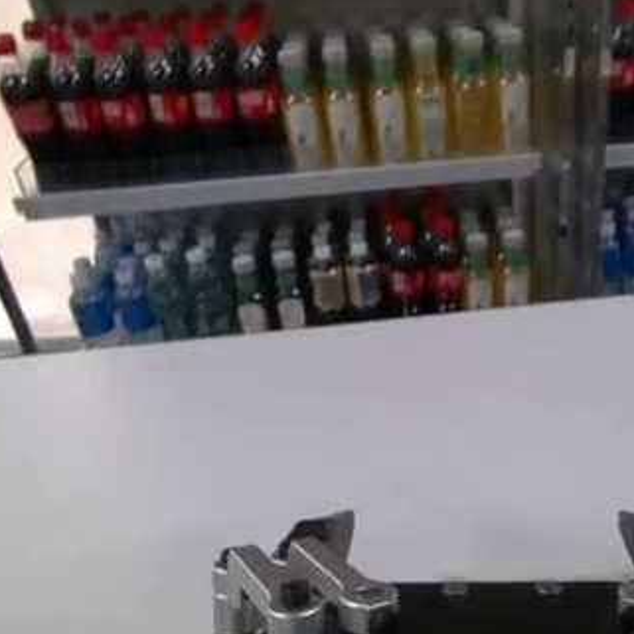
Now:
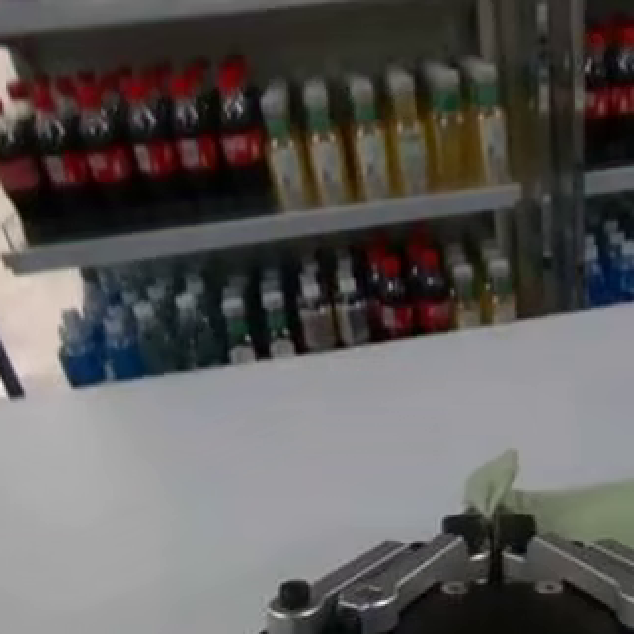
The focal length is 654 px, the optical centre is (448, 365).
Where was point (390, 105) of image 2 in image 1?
[410, 65]
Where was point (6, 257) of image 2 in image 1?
[18, 202]
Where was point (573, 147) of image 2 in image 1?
[597, 117]
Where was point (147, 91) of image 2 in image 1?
[163, 38]
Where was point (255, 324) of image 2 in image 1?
[265, 282]
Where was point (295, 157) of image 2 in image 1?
[311, 113]
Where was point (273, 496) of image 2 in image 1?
[260, 475]
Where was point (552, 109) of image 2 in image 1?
[577, 77]
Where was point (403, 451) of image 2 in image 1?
[393, 437]
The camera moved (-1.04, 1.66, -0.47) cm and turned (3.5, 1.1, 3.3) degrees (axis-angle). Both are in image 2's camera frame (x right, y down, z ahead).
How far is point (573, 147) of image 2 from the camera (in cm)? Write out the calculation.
Same point in image 1: (597, 117)
Lens distortion: small
With the camera's turn undone = (597, 117) rotated by (-3.5, -1.1, -3.3) degrees = (568, 155)
Disparity in y = 155 - 147 = 8 px, too small to triangulate
Estimated depth: about 103.4 cm
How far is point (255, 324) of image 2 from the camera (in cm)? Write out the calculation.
Same point in image 1: (265, 282)
Lens distortion: small
With the camera's turn undone = (265, 282) rotated by (-3.5, -1.1, -3.3) degrees = (249, 333)
Disparity in y = 333 - 324 = 9 px, too small to triangulate
Estimated depth: about 121.7 cm
